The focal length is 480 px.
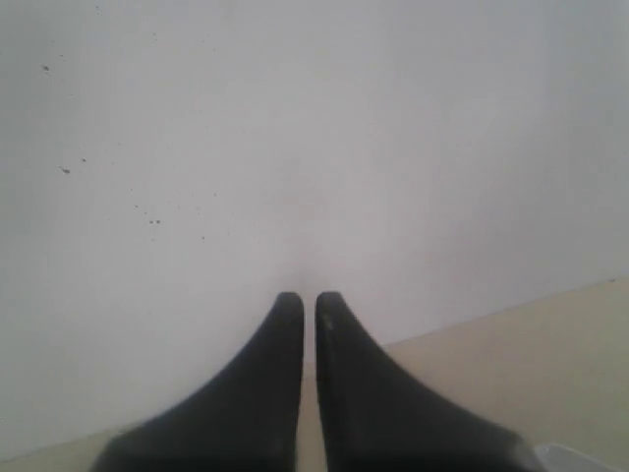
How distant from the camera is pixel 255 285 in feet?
2.549

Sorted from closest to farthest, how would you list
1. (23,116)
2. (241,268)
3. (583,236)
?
(23,116) → (241,268) → (583,236)

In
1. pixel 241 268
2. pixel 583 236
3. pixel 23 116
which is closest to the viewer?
pixel 23 116

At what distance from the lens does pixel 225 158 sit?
712 mm

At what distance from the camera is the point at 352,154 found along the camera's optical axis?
79.0 centimetres

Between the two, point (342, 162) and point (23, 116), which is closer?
point (23, 116)

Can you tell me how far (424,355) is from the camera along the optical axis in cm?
91.8

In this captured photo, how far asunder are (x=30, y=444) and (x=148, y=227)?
14.10 inches

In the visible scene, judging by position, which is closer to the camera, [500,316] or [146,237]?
[146,237]

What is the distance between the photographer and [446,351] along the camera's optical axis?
0.925 metres

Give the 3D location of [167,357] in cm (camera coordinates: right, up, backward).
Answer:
(-22.4, -22.1, -75.2)

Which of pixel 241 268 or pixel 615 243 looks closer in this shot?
pixel 241 268

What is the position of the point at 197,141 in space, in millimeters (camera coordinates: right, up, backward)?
(-165, 104, -691)

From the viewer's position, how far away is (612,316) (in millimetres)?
1019

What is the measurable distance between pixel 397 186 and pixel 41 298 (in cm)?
56.7

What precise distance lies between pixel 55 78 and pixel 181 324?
0.385 metres

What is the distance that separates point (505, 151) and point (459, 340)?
0.378 metres

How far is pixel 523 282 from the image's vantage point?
100.7 centimetres

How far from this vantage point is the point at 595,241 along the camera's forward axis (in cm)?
105.3

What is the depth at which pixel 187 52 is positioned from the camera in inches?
26.09

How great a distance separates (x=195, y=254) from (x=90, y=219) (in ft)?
0.492

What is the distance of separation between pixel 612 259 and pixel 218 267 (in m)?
0.878

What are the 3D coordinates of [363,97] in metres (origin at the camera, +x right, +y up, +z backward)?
(0.081, 0.187, -0.777)
